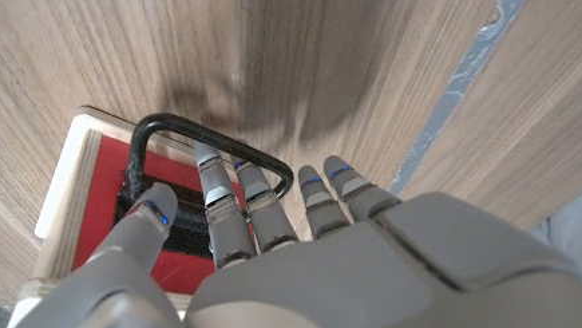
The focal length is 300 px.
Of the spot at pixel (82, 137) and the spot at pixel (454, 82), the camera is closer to the spot at pixel (82, 137).
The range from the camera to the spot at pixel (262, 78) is 18.9 centimetres.
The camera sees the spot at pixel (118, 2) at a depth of 13.6 centimetres.
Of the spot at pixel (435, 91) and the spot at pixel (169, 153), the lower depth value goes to the spot at pixel (169, 153).
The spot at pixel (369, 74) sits 20.9 centimetres from the camera.
